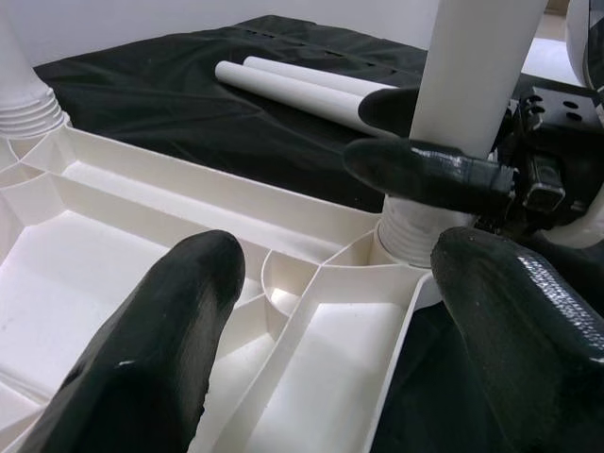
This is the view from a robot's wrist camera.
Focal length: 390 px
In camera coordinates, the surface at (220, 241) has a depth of 9.2 centimeters.
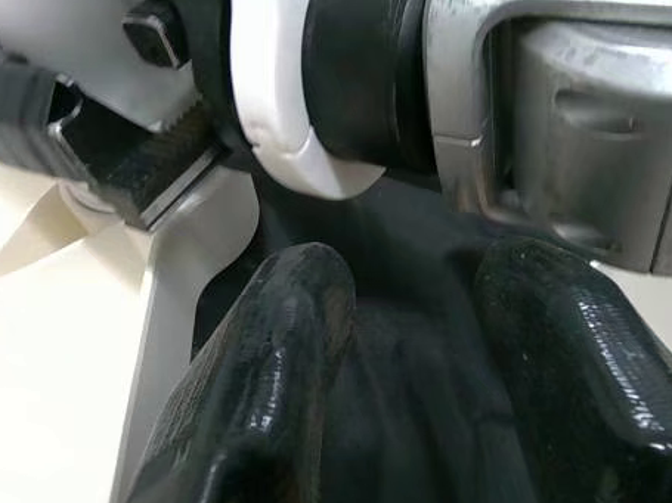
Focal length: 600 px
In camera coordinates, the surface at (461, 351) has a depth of 18.8 centimeters.
